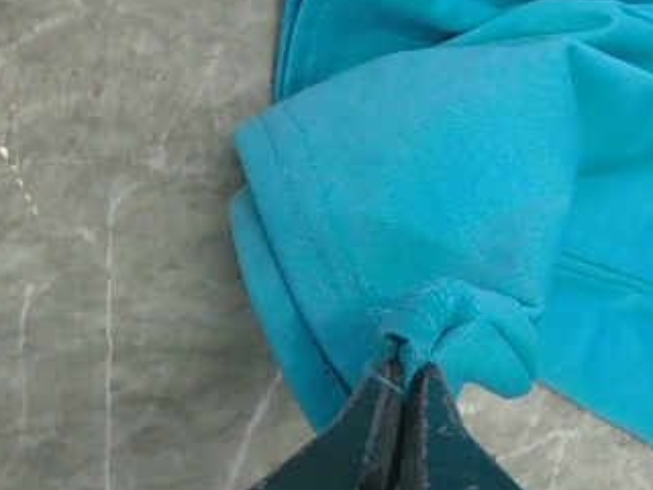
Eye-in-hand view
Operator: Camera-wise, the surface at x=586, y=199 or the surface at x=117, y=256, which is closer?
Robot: The surface at x=117, y=256.
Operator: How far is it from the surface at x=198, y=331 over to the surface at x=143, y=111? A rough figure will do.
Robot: 69 mm.
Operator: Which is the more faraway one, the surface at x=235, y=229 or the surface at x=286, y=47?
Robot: The surface at x=286, y=47.
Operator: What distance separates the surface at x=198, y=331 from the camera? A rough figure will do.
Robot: 256 mm.
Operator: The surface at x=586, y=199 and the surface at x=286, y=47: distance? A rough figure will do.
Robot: 133 mm.
